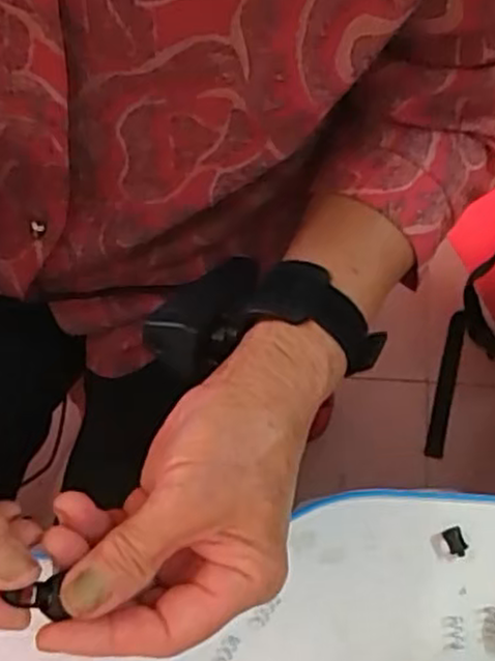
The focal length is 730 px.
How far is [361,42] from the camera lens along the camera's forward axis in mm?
288

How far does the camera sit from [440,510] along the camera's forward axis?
0.37m

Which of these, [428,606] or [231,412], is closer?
[231,412]

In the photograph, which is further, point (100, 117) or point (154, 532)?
point (100, 117)

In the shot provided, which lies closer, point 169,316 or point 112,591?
point 112,591

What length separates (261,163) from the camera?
370 millimetres

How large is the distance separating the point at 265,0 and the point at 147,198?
0.435 feet

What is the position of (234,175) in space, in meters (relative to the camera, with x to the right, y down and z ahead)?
(-0.006, -0.078, 0.379)

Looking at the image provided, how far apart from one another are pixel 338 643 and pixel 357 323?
161 millimetres

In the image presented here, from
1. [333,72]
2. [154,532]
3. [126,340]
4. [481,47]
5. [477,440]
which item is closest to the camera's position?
[154,532]

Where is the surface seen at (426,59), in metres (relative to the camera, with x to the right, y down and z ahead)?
(0.083, -0.125, 0.348)

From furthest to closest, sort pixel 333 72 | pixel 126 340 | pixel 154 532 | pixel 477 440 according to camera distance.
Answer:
pixel 477 440 > pixel 126 340 > pixel 333 72 > pixel 154 532

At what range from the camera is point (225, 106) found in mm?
352

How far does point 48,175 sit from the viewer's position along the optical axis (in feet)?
1.25

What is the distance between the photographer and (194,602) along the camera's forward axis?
271 millimetres

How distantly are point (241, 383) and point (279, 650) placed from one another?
148 millimetres

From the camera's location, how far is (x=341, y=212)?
35.6 centimetres

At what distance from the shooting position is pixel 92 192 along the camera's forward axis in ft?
1.32

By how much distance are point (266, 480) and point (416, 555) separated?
13.0 centimetres

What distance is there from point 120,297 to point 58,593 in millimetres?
265

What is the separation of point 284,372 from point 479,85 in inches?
6.42

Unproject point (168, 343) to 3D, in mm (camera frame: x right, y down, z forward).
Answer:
(-38, 7, 354)

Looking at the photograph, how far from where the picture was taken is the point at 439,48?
34.2cm
